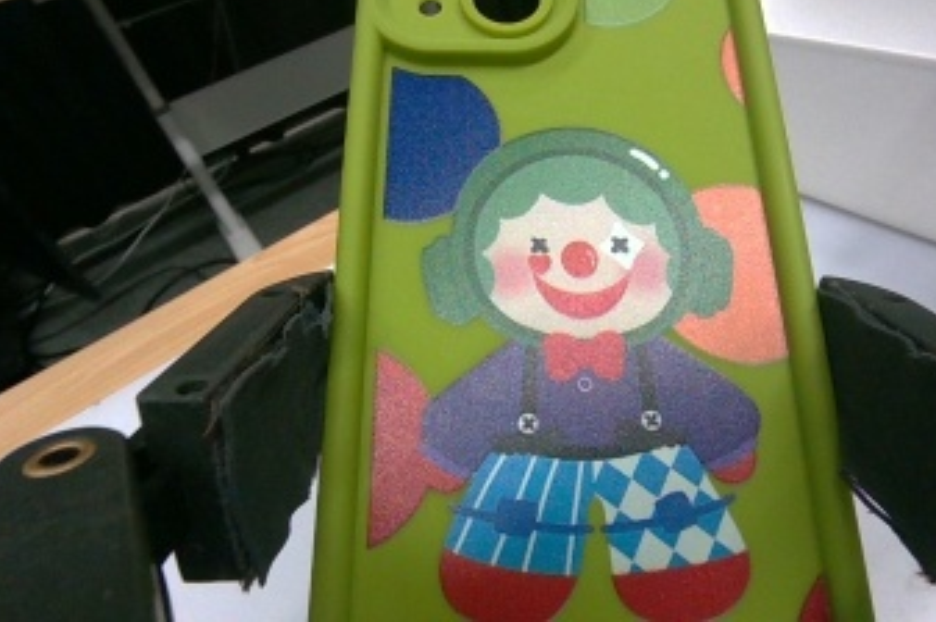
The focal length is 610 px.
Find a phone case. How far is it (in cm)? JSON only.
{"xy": [579, 462], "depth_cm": 8.0}
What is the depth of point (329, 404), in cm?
8.1
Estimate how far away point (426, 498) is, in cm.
7.8
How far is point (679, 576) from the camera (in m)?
0.076
